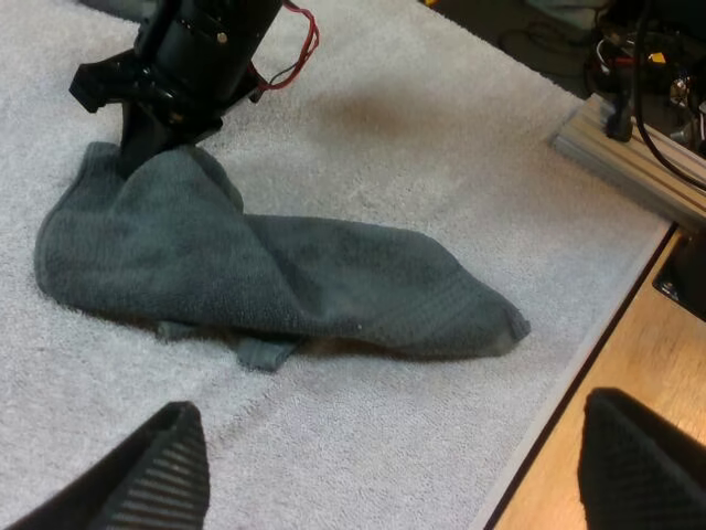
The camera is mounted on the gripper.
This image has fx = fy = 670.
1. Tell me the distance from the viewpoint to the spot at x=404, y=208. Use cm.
51.8 cm
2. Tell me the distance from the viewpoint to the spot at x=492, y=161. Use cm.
57.8 cm
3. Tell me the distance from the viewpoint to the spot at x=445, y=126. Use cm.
59.4 cm
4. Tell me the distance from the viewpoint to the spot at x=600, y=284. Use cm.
51.4 cm
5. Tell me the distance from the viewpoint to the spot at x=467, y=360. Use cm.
44.2 cm
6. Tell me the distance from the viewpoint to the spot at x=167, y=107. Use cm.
40.3 cm
